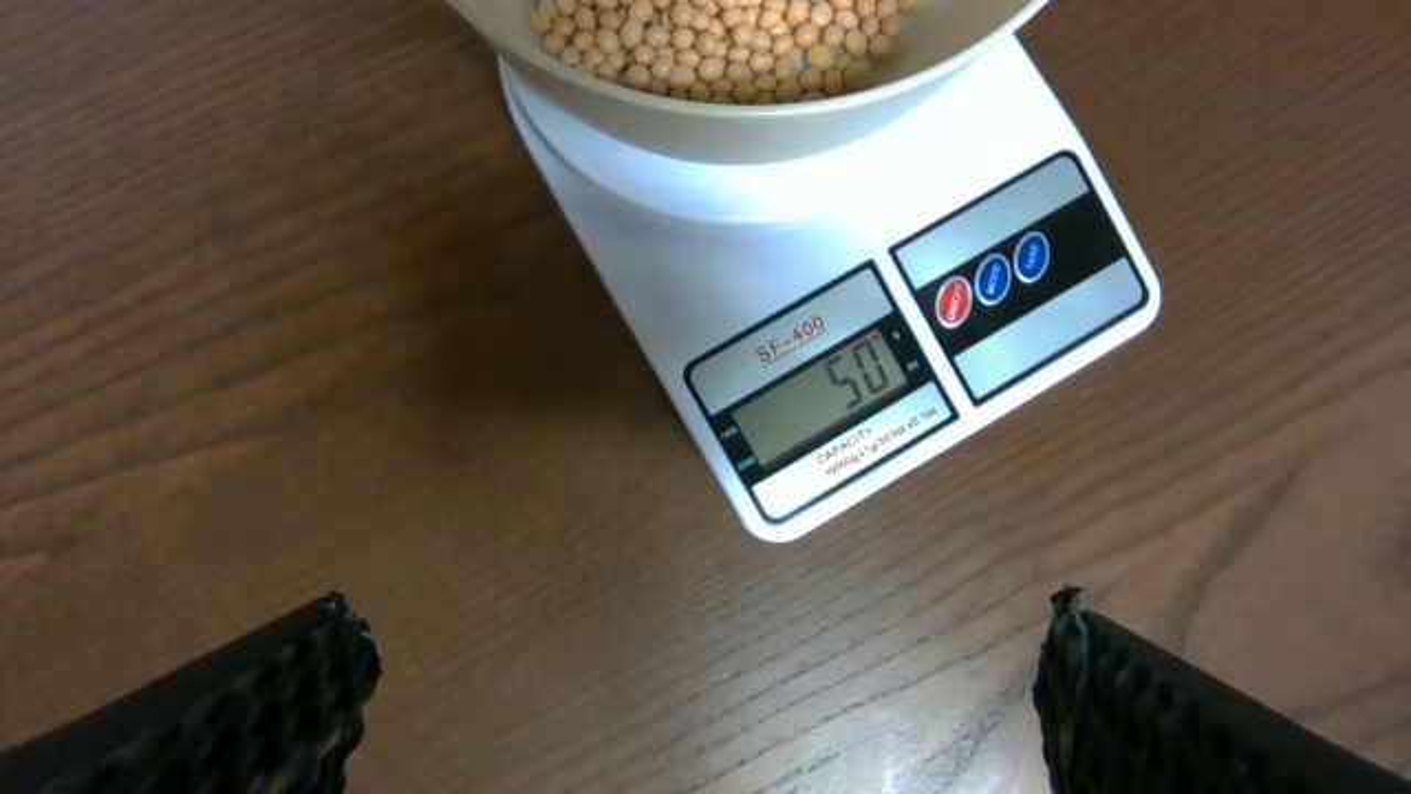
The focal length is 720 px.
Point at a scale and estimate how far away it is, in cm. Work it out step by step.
Pixel: (865, 287)
Edges: (625, 316), (1042, 76)
Span in the image = √((1042 - 625)² + (316 - 76)²) = 481 px
Actual span ≈ 14.9 cm
Distance from the camera = focal length · actual span / span in the image = 720 · 14.9 / 481 = 22.3 cm
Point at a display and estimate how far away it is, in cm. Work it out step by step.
Pixel: (854, 376)
Edges: (746, 440), (893, 355)
Span in the image = √((893 - 746)² + (440 - 355)²) = 170 px
Actual span ≈ 5.1 cm
Distance from the camera = focal length · actual span / span in the image = 720 · 5.1 / 170 = 21.6 cm
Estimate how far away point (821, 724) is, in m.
0.222
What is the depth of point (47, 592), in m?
0.224
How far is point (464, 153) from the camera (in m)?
0.241
